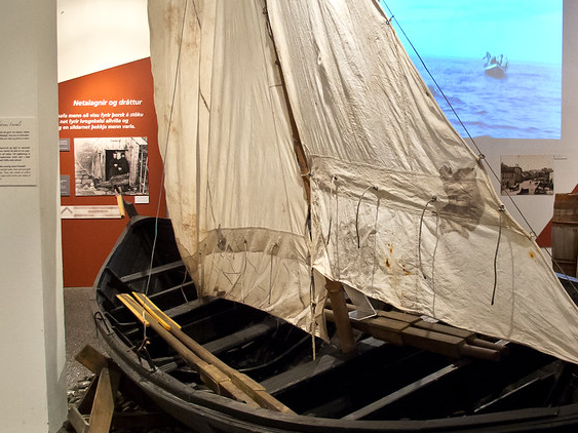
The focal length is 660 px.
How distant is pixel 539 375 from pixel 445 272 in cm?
94

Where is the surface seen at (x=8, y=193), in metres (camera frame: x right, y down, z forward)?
(-1.45, -0.12, 3.56)

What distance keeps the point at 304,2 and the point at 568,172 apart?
4.35m

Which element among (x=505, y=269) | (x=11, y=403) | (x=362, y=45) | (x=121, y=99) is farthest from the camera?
(x=121, y=99)

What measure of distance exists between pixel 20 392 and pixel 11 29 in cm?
193

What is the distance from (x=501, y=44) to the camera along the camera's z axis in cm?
657

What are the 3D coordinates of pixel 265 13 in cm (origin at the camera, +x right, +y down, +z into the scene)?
(-13, -112, 364)

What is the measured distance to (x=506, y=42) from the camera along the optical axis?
6.57 meters

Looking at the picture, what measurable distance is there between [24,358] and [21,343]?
0.28ft

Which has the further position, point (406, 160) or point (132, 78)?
point (132, 78)

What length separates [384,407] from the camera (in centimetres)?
273

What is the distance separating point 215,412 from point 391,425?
2.65 ft

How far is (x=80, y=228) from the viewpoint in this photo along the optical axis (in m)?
7.08

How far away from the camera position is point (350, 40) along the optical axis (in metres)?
3.13

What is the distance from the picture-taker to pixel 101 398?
3.79 m

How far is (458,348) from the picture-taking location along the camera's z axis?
2989 millimetres

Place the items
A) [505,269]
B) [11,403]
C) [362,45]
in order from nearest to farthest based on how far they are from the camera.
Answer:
[505,269], [362,45], [11,403]

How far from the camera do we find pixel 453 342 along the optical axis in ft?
9.82

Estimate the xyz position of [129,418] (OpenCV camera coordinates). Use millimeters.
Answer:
(-894, 1142, 3832)

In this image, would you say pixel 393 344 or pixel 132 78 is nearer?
pixel 393 344

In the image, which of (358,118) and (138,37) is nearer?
(358,118)

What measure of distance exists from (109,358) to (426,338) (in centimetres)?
195

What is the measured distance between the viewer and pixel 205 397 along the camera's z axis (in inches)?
107
